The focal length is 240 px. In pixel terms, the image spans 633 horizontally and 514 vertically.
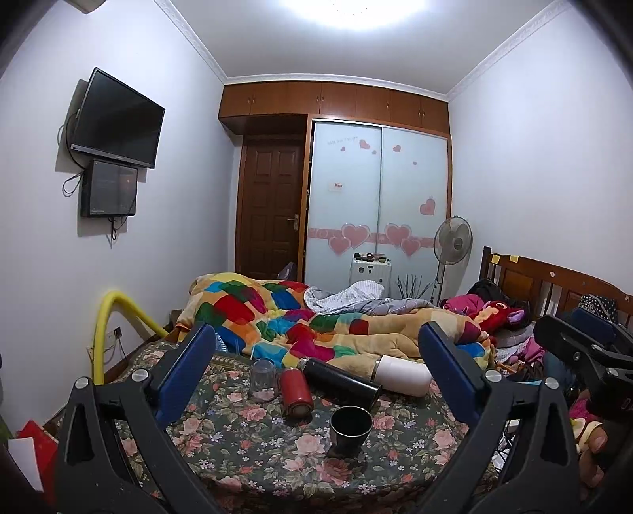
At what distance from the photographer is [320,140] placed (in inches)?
90.13

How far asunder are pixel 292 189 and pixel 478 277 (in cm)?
229.7

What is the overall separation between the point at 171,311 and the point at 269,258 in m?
1.536

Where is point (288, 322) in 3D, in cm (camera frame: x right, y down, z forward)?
(-13.1, 30.0, 105.1)

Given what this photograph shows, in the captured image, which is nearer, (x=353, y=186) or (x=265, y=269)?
(x=353, y=186)

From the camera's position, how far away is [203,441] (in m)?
0.321

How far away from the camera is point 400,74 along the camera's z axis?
1881 millimetres

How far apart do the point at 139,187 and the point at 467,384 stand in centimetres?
176.7

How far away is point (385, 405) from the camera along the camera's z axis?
462 mm

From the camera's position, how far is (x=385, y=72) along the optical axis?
188.4 centimetres

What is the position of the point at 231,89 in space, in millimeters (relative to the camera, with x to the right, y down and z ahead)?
(-978, -1884, 2175)

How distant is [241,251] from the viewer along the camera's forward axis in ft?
10.096

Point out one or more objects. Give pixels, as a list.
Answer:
- flowery cloth (277, 467)

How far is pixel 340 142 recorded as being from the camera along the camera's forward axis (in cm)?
228.3

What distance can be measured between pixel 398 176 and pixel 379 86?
104.8cm

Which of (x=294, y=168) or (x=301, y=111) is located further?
(x=294, y=168)

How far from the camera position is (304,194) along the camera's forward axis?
2331mm

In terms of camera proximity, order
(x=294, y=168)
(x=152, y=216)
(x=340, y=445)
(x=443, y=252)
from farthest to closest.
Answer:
(x=294, y=168) → (x=443, y=252) → (x=152, y=216) → (x=340, y=445)
